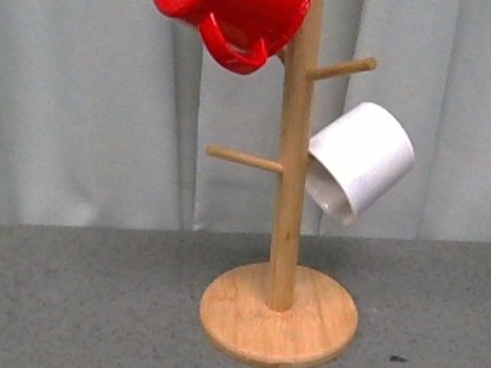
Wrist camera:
Poking the cup so it drifts away from the wooden mug tree: left or right side, as the camera sees it?
a. left
b. right
-> a
Suppose a hand passes sideways just in front of the lens, blocking the wooden mug tree earlier than the cup. From which side, left or right, did it enter?
a. left
b. right
-> a
If the robot must leave behind whichever item appears nearer the top of the photo, which of the cup or the wooden mug tree does it take?
a. the wooden mug tree
b. the cup
-> a
Does a band rising from the image's bottom edge touch the cup before it touches the wooden mug tree?
a. yes
b. no
-> b
